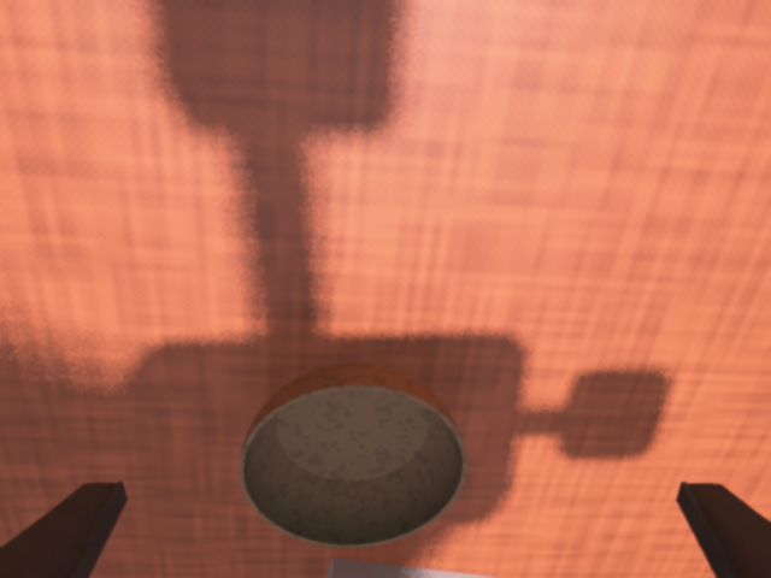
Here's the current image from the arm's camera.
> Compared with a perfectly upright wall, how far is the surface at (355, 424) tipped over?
Approx. 90°
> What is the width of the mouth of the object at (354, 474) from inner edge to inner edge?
Approx. 5.2 cm
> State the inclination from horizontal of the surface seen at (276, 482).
Approx. 63°
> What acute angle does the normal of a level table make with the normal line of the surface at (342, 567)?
Approx. 90°
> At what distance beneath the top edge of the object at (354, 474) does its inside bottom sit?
Approx. 1.6 cm
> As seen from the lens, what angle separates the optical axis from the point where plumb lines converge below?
Approx. 31°
